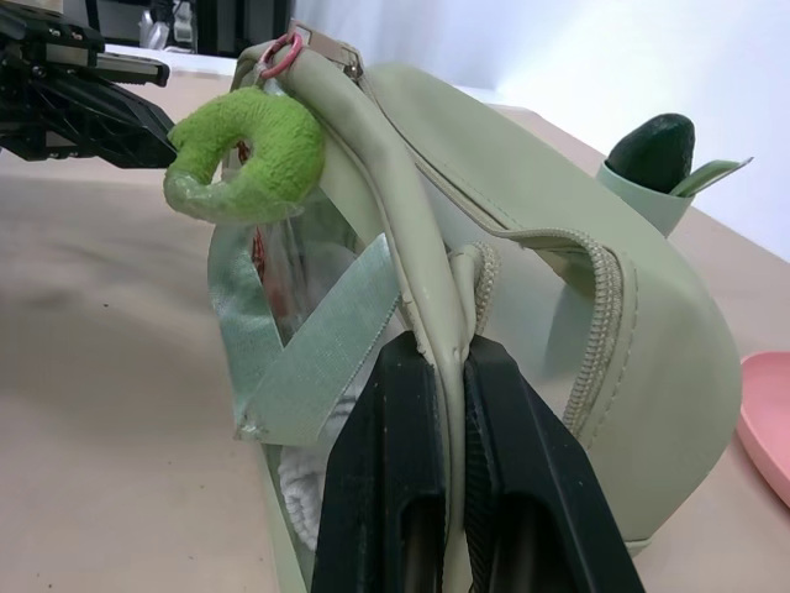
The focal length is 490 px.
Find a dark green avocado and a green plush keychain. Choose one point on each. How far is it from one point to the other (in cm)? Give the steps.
Dark green avocado: pixel (654, 157), depth ≈ 34.0 cm
Green plush keychain: pixel (267, 192), depth ≈ 15.2 cm
Gap in the image plane ≈ 23.4 cm
Depth gap = 34.0 - 15.2 = 18.8 cm
Straight-line distance = √(gap in the image plane² + depth gap²) = √(23.4² + 18.8²) = 30.0 cm
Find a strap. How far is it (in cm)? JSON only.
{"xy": [289, 388], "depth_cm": 12.0}
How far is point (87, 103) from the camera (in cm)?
20.1
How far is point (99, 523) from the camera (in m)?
0.181
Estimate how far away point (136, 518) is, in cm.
18.5
